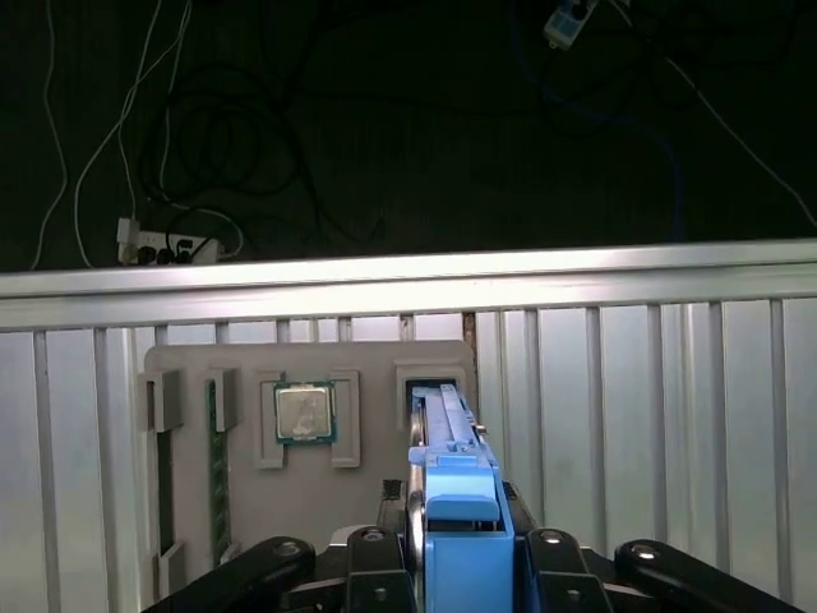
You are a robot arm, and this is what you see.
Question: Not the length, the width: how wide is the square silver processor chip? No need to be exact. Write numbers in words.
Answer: Thirty-four millimetres.

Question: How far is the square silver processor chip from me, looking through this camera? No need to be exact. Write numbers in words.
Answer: Three hundred six millimetres.

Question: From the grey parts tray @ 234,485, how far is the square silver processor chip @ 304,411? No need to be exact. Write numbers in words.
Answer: Seventy millimetres.

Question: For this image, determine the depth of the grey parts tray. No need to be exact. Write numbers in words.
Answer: Three hundred nineteen millimetres.

